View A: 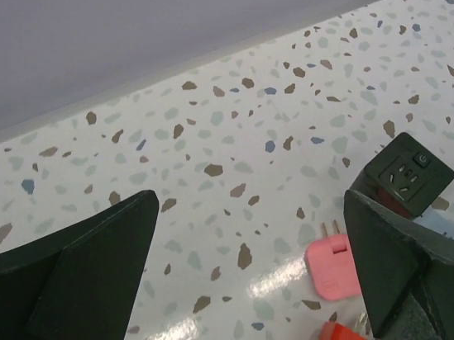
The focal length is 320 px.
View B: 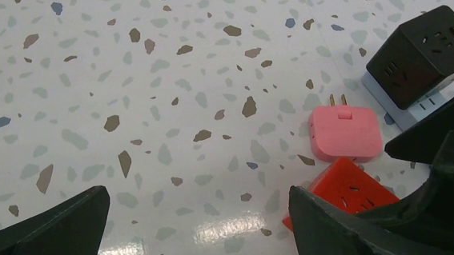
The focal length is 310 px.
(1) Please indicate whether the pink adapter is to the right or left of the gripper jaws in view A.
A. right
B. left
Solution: A
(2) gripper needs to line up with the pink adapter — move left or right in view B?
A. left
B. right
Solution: B
